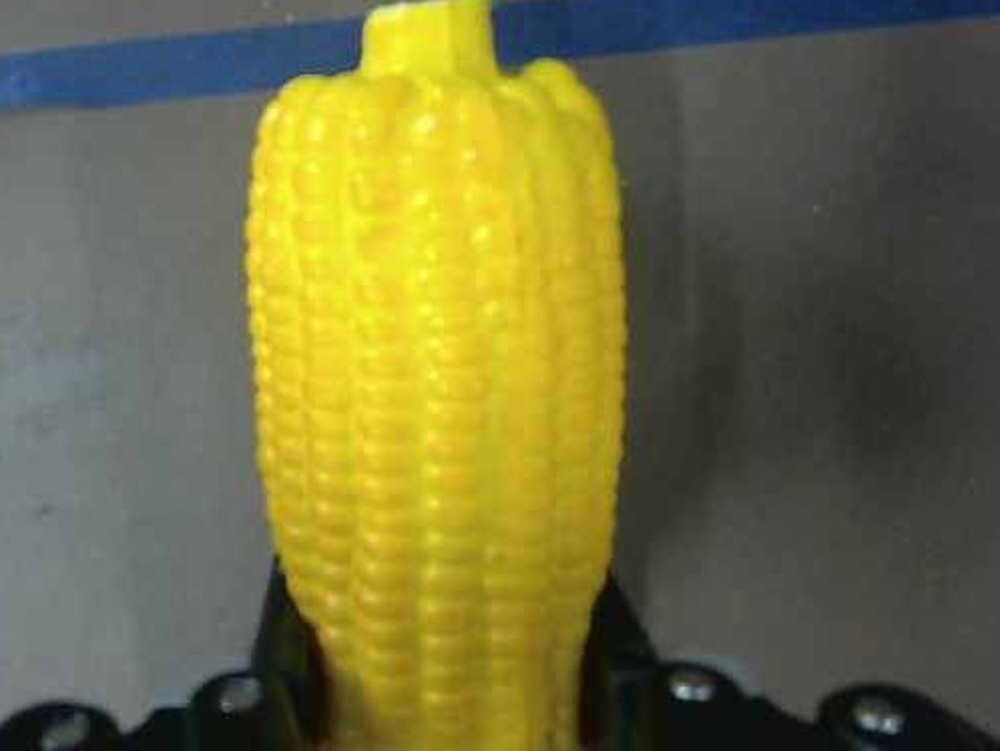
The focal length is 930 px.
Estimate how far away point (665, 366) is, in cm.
16.0
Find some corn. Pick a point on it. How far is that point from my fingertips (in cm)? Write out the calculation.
Where the fingertips would meet: at (437, 607), depth ≈ 16.0 cm
Corn: at (436, 320), depth ≈ 11.2 cm
Forward = object depth - fingertip depth = 11.2 - 16.0 = -4.8 cm
Right of the fingertips ≈ -0.4 cm
Down from the fingertips ≈ -5.2 cm
Distance = √(forward² + right² + down²) = √((-4.8)² + (-0.4)² + (-5.2)²) = 7.1 cm
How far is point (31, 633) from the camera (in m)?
0.166
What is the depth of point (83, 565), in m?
0.164
